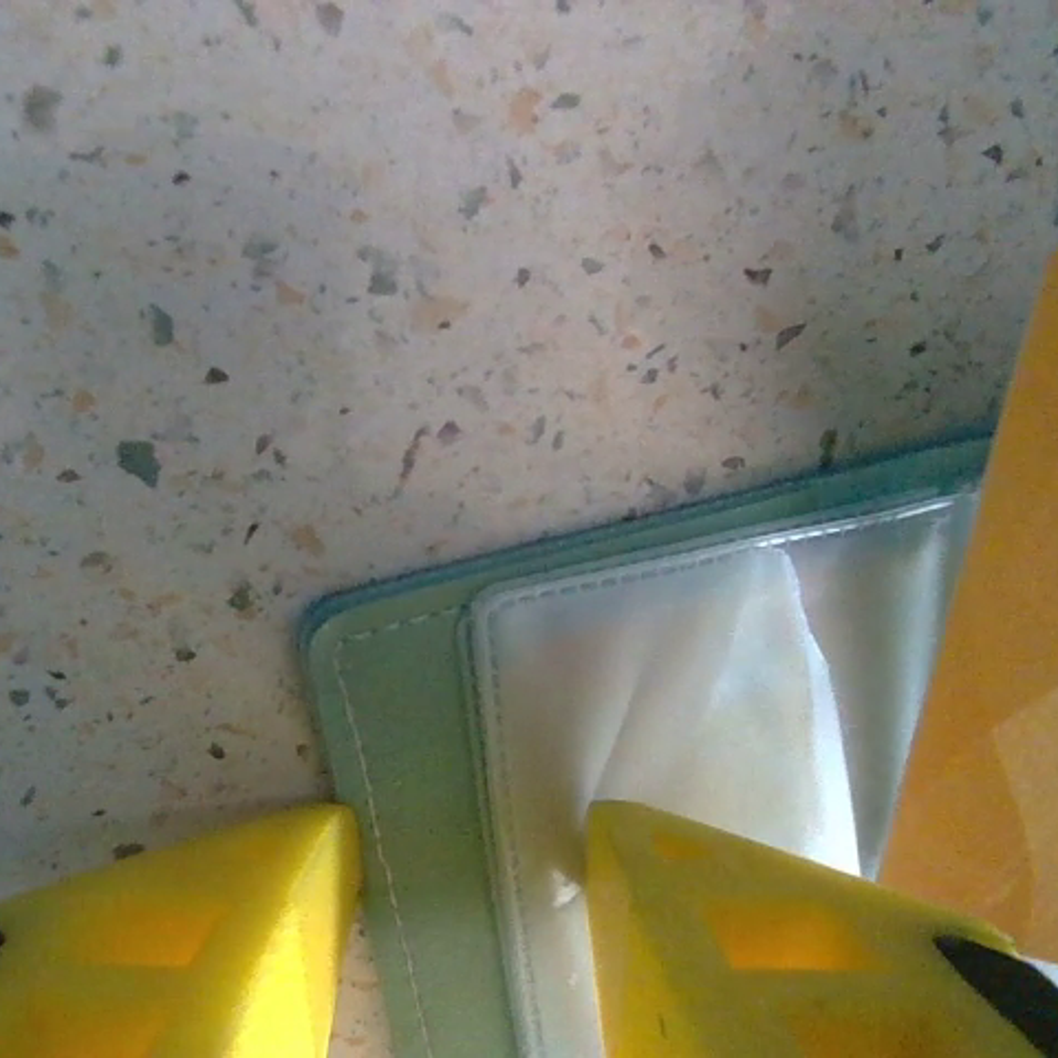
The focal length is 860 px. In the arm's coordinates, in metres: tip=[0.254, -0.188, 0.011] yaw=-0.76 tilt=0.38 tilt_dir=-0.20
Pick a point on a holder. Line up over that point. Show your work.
Holder: at (408, 750)
Going straight down, the gripper lands at: (456, 830)
Error right in the picture: about -0.006 m
Error up in the picture: about 0.011 m
Picture right, in the arm's axes = (cos(yaw), sin(yaw)) = (cos(-0.76), sin(-0.76)) = (0.725, -0.689)
Picture up, in the arm's axes = (-sin(yaw), cos(yaw)) = (0.689, 0.725)
Move = error right * picture right + error up * picture up = -0.006 * (0.725, -0.689) + 0.011 * (0.689, 0.725) = (0.003, 0.012) m
New position = tip + move = (0.254, -0.188) + (0.003, 0.012) = (0.257, -0.176) m
Distance to move = sqrt(0.003^2 + 0.012^2) = 0.012 m
Lined up to begin with (within 0.02 m)? 0.012 < 0.02, so yes
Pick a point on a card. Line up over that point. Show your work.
Card: at (1048, 618)
Going straight down, the gripper lands at: (456, 830)
Error right in the picture: about 0.048 m
Error up in the picture: about 0.029 m
Picture right, in the arm's axes = (cos(yaw), sin(yaw)) = (cos(-0.76), sin(-0.76)) = (0.725, -0.689)
Picture up, in the arm's axes = (-sin(yaw), cos(yaw)) = (0.689, 0.725)
Move = error right * picture right + error up * picture up = 0.048 * (0.725, -0.689) + 0.029 * (0.689, 0.725) = (0.055, -0.012) m
New position = tip + move = (0.254, -0.188) + (0.055, -0.012) = (0.309, -0.200) m
Distance to move = sqrt(0.055^2 + (-0.012)^2) = 0.056 m
Lined up to begin with (within 0.02 m)? 0.056 >= 0.02, so no
